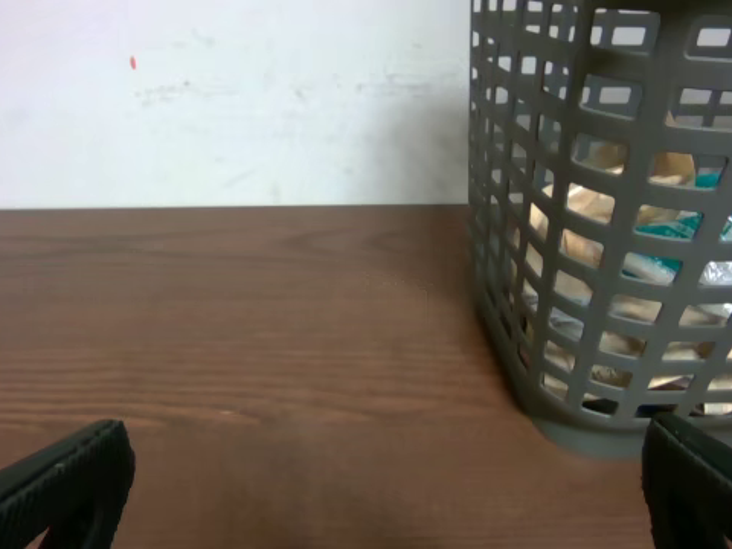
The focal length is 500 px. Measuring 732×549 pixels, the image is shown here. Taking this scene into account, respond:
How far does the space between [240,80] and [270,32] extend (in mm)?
60

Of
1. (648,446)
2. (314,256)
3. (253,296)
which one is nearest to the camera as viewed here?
(648,446)

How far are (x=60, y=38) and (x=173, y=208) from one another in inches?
8.18

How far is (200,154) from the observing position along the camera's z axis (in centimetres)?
58.0

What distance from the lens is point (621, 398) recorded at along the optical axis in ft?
0.85

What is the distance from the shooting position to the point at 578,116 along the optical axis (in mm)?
202

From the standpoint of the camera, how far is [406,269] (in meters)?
0.49

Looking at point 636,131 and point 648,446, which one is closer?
point 648,446

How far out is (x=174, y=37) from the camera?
1.691 ft

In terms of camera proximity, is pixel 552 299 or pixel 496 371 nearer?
pixel 552 299

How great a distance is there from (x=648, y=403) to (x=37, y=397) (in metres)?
0.38

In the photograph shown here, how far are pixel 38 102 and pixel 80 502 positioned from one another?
59.7cm

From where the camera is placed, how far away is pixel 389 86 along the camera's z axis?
0.56 m

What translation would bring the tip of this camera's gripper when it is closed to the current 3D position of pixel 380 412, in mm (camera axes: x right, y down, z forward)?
(11, 58, 234)

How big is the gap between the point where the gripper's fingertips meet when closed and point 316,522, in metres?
0.19

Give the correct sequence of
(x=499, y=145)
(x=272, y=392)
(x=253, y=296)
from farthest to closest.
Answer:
(x=253, y=296) > (x=272, y=392) > (x=499, y=145)

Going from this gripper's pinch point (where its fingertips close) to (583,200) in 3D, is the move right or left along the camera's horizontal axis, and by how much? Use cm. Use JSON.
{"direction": "right", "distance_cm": 9.9}

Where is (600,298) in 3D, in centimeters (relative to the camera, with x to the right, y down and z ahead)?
(10.8, 1.1, 22.8)

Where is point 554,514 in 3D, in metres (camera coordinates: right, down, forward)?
(0.102, 0.131, 0.267)

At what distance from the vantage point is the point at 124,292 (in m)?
0.45

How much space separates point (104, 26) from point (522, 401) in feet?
1.76

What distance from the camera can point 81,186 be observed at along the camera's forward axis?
58.9 cm

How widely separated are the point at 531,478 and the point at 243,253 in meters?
0.35

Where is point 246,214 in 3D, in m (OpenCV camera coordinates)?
(-0.144, -0.073, 0.597)

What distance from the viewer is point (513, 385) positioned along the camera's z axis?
1.114 ft

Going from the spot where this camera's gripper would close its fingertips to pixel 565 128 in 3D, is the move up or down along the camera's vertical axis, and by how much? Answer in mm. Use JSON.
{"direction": "up", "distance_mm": 96}

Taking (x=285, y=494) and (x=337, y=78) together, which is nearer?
(x=285, y=494)
